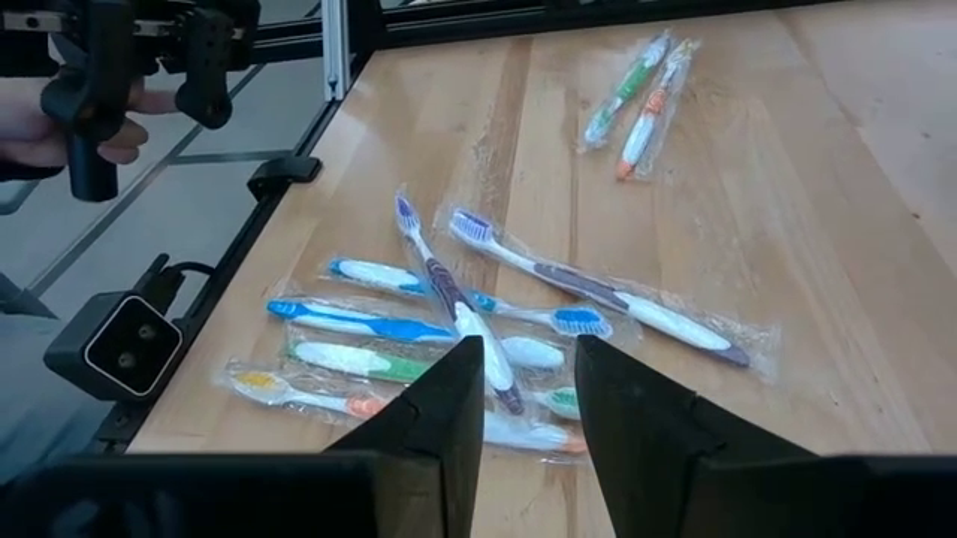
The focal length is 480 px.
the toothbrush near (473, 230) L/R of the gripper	Left.
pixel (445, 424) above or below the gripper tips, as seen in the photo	Below.
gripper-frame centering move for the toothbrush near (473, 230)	0.02 m left, then 0.03 m down.
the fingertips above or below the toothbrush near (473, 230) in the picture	Below.
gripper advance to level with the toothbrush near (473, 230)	0.20 m.
